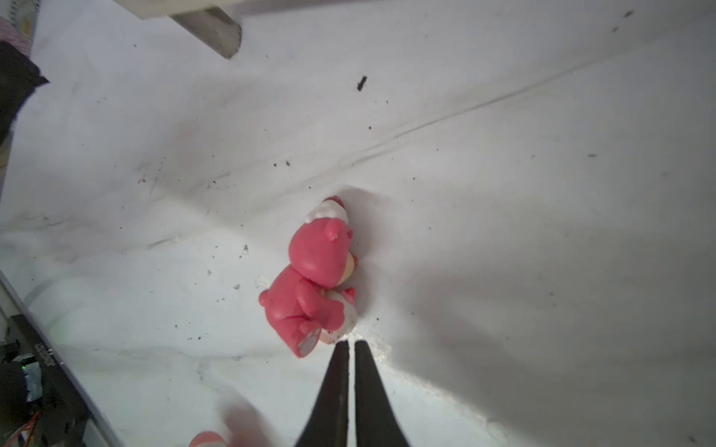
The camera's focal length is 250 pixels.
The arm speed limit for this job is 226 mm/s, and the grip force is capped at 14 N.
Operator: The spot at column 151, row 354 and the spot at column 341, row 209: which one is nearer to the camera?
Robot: The spot at column 341, row 209.
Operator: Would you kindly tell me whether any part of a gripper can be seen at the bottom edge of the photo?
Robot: Yes, it can.
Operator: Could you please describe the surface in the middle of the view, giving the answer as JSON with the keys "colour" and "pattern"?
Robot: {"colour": "white", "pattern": "grey marble-like veins"}
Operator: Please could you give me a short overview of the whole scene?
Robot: A pink, animal-like figurine with a whitish top lies on a pale, marbled surface scattered with small dark specks. Dark gripper fingers reach in from the bottom edge, and part of another pinkish object shows near the bottom left. Dark items and what looks like wiring are visible along the left side.
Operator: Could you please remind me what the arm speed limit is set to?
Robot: 226 mm/s
